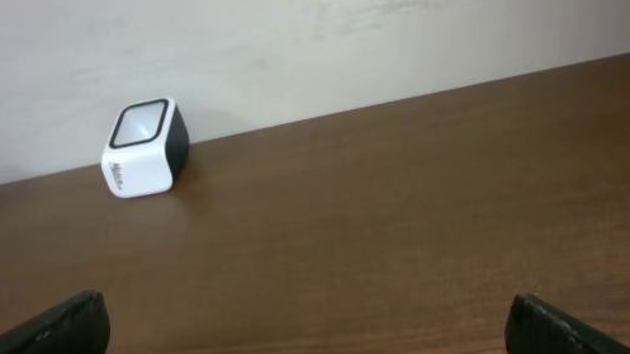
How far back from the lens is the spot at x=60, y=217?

About 54 centimeters

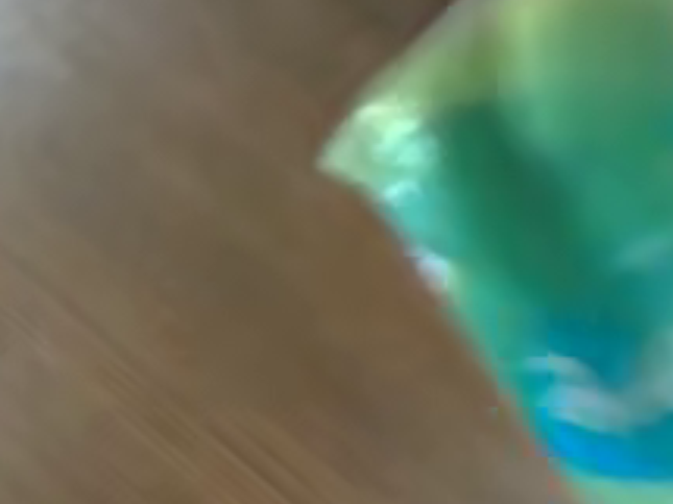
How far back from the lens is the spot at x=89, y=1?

About 13 centimeters

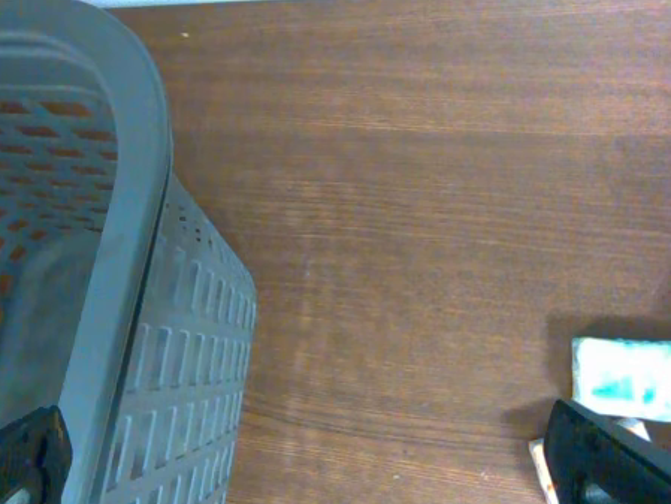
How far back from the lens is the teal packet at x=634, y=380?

About 35 centimeters

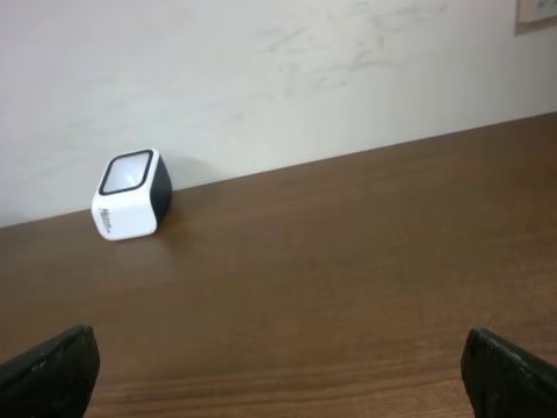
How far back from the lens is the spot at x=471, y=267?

About 34 centimeters

